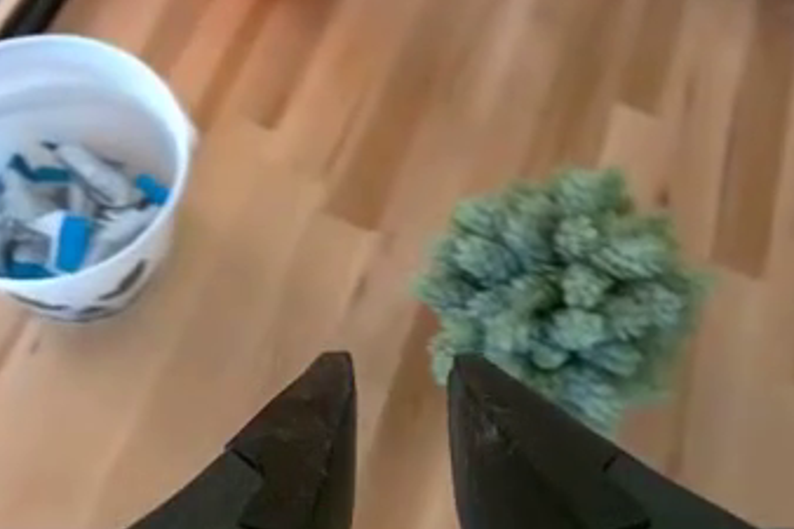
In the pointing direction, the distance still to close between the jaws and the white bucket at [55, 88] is 34.8 cm.
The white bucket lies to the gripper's left.
